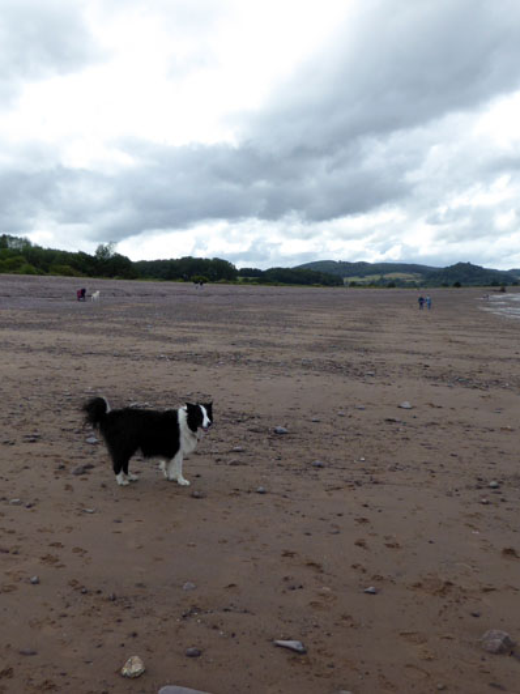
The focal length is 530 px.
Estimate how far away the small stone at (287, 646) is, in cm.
336.1
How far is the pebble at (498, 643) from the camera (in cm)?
343.4
